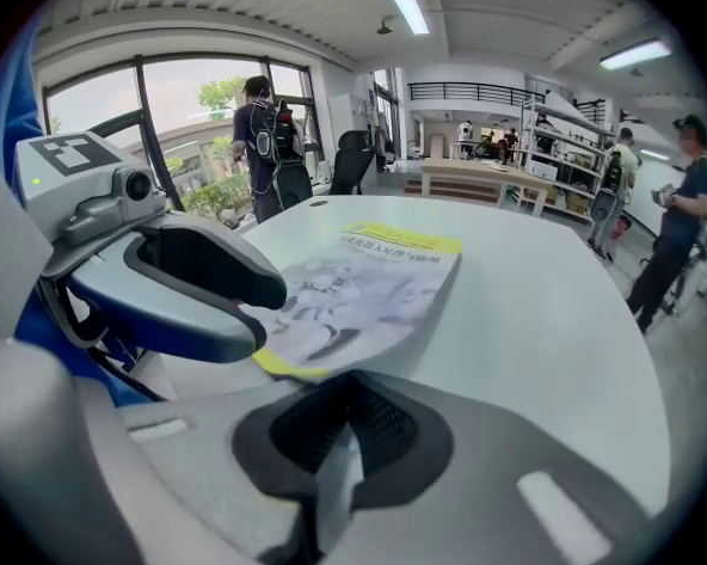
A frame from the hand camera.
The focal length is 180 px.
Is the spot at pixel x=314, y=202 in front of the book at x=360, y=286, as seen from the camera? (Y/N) N.
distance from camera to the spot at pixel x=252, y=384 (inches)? 5.0 inches.
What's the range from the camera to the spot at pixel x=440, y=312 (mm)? 163 millimeters.
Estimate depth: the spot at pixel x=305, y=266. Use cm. 23.0 centimeters.
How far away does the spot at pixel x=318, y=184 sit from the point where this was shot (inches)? 116.4 inches.
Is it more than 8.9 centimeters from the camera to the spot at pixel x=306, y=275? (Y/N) Y.
